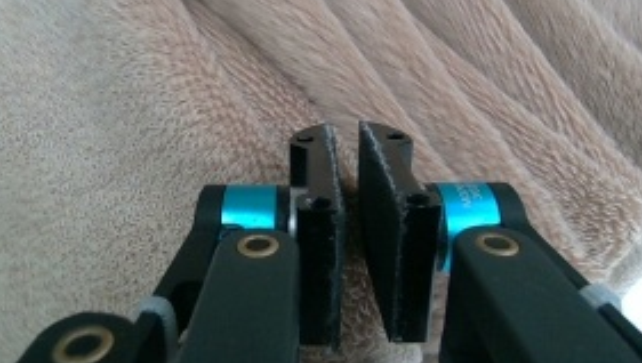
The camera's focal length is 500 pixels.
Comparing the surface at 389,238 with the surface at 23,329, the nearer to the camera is the surface at 389,238.
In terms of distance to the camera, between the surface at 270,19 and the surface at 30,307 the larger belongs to the surface at 270,19.
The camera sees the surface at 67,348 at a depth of 5.6 cm.
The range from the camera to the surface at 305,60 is 13.7 cm.
